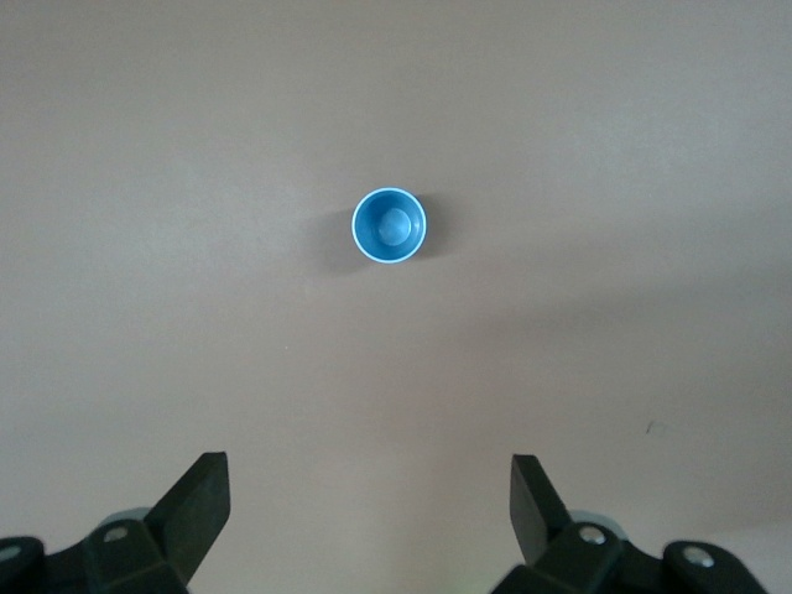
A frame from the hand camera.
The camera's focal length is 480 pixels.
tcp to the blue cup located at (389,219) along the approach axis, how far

Approximately 42.6 centimeters

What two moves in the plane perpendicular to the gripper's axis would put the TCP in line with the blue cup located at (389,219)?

0.3 centimeters to the left / 12.5 centimeters up

